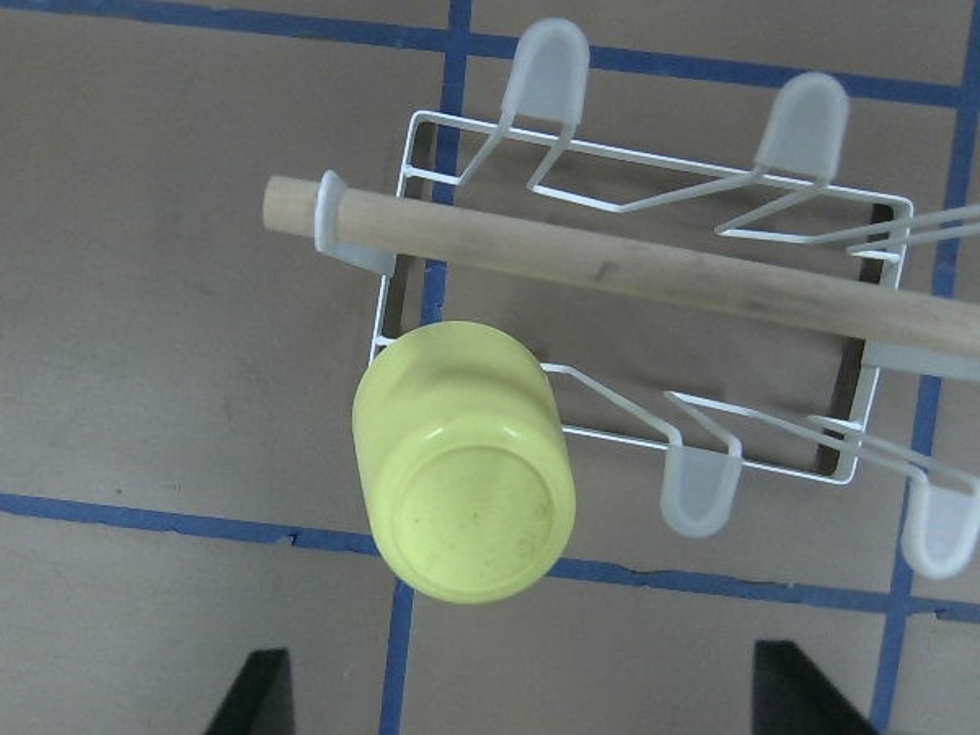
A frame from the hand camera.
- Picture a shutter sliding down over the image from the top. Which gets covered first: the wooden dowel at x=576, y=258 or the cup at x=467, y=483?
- The wooden dowel.
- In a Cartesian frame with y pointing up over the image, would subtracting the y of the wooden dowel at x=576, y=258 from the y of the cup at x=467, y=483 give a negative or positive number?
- Negative.
